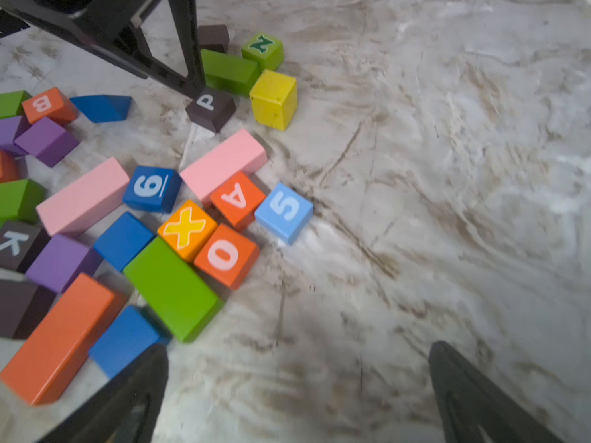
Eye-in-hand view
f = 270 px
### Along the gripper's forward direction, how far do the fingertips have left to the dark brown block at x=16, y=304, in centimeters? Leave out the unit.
5.5

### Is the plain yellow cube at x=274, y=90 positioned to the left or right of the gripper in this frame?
left

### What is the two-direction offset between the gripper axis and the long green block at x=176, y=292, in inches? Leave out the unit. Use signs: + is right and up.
-2.9, -1.1

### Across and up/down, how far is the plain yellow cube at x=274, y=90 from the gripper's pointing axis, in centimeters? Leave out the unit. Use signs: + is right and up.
-2.1, 6.8

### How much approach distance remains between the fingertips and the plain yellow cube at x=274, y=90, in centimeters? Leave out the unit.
16.3

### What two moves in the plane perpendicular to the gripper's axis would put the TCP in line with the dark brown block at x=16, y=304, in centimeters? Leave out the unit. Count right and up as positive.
-17.0, -3.4

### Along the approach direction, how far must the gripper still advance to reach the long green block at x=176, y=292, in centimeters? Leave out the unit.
5.8

